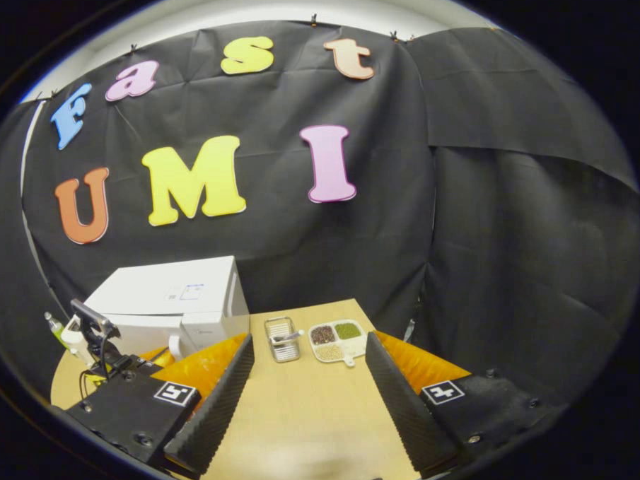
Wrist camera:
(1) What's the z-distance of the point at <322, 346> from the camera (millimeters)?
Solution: 544 millimeters.
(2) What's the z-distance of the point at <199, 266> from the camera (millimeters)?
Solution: 579 millimeters.
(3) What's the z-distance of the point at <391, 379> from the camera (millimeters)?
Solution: 87 millimeters.
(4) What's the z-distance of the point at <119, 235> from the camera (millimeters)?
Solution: 552 millimeters.
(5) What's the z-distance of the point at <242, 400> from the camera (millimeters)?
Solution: 361 millimeters.
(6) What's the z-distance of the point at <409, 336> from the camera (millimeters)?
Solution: 1096 millimeters.
